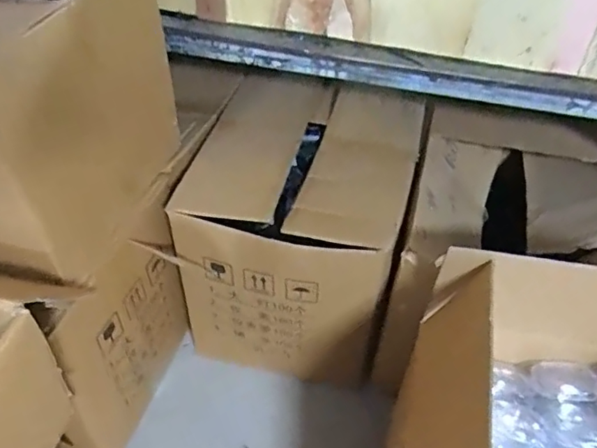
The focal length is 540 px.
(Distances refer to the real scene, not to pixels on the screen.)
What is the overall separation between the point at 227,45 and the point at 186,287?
1.718ft

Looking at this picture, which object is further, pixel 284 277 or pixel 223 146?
pixel 223 146

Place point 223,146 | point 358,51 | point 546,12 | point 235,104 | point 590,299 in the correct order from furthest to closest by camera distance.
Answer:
point 235,104, point 223,146, point 358,51, point 546,12, point 590,299

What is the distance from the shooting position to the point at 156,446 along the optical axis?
1203 millimetres

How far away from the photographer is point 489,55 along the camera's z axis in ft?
3.304

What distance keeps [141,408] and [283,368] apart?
323mm

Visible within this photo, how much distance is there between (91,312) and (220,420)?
46.2 centimetres

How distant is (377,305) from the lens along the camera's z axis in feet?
3.513

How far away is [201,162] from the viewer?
1.163 m

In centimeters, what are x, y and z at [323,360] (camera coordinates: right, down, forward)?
(5.4, 29.9, 117.6)

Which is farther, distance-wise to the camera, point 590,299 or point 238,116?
point 238,116

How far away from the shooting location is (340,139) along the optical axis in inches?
48.48

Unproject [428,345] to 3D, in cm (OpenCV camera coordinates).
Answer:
(22.6, 21.2, 93.2)

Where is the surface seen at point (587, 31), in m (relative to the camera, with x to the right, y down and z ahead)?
(0.507, -0.337, 0.941)

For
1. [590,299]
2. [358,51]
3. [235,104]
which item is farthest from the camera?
[235,104]

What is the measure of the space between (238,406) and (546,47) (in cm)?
98.0

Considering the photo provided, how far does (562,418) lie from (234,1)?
1.002 m

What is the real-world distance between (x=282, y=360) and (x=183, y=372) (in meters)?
0.245

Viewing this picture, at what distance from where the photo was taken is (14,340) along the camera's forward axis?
2.128 ft

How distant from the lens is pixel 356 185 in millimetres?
1138

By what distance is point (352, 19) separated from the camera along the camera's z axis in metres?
1.040

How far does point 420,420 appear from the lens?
0.825 metres

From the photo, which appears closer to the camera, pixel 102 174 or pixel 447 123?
pixel 102 174
